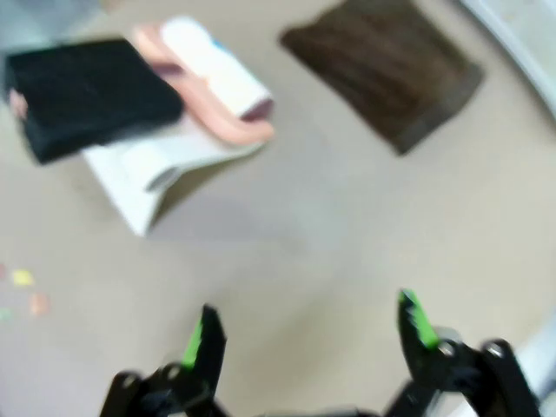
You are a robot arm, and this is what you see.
### What's the depth to the roller at (217, 74)?
approximately 0.198 m

### What's the spatial distance between pixel (102, 47) and the cloth at (391, 65)?
approximately 0.241 m

### Where along the depth axis is pixel (537, 332), counting from the camera?
approximately 0.276 m

### What's the distance from my viewpoint to pixel (440, 262)?
approximately 0.267 m

### Range to pixel (215, 135)?
approximately 0.190 m

### Relative to the camera, is pixel (102, 47) nearer than pixel (253, 222)? Yes or no?
yes

